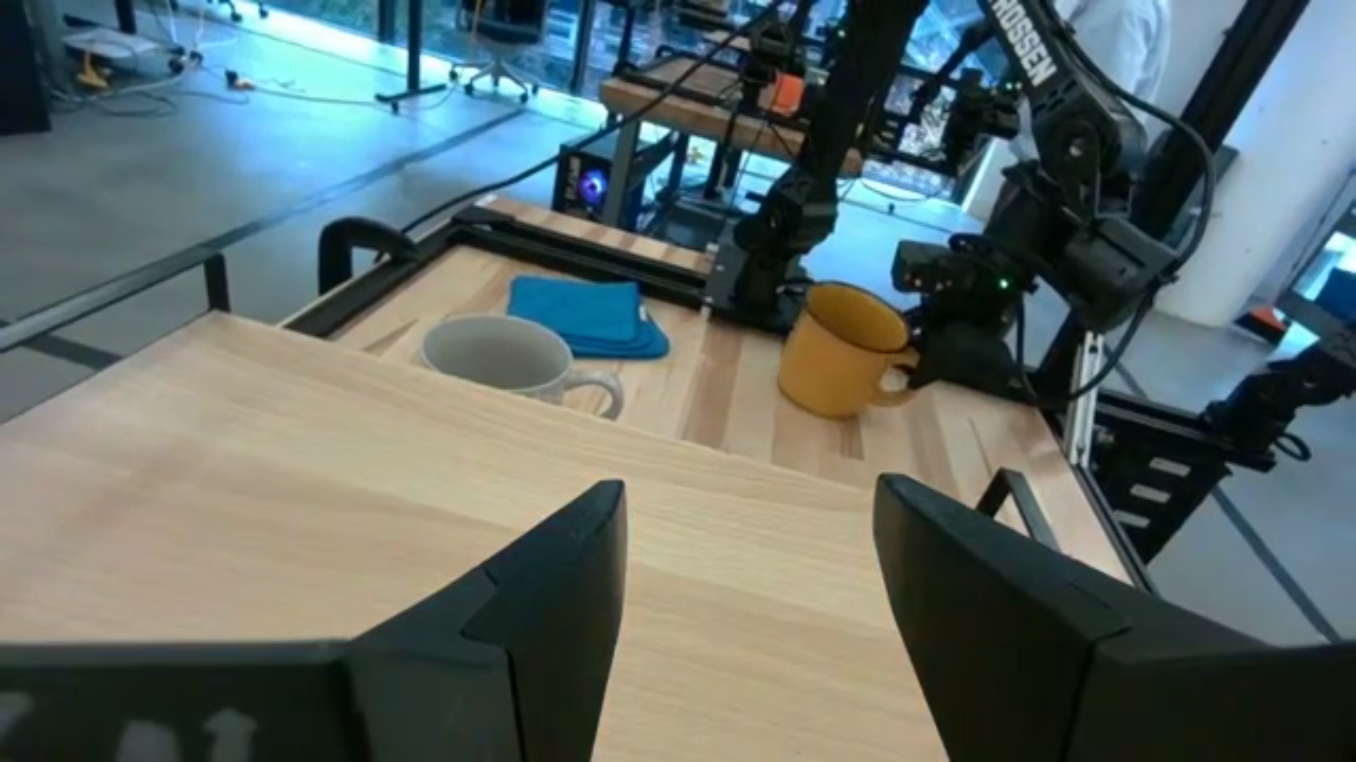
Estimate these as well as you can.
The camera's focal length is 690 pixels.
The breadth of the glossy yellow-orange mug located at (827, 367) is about 11.6 cm.
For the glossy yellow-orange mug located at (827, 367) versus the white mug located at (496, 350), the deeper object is the glossy yellow-orange mug.
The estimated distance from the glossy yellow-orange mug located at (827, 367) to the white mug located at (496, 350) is 32.0 cm.
